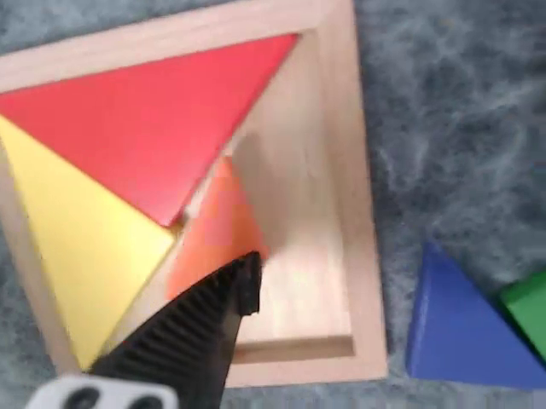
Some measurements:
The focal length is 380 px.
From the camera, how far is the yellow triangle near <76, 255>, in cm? 13.1 cm.
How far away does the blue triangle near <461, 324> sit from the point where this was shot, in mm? 120 mm.
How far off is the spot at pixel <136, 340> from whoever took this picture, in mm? 85 mm.
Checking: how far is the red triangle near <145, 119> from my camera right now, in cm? 11.2 cm.
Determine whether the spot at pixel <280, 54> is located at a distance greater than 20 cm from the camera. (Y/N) N.
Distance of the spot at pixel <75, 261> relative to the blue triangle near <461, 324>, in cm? 12.8 cm.
